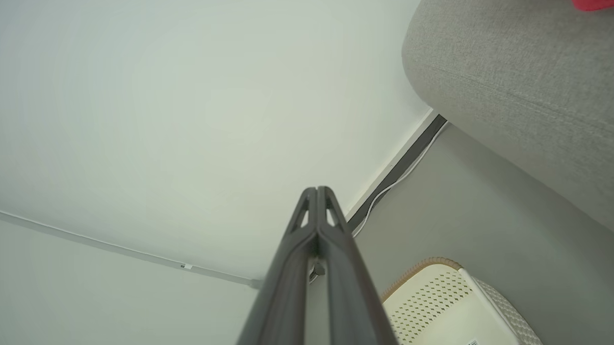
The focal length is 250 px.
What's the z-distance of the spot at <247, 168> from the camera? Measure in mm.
Approximately 677 millimetres.

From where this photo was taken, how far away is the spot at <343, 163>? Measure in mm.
About 697 millimetres.

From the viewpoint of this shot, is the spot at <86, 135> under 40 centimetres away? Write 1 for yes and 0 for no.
0

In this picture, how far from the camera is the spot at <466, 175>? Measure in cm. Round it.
I'd estimate 50 centimetres.

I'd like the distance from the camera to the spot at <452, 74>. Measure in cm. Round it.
26 centimetres or so.

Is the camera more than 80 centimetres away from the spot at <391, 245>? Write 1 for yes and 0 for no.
0

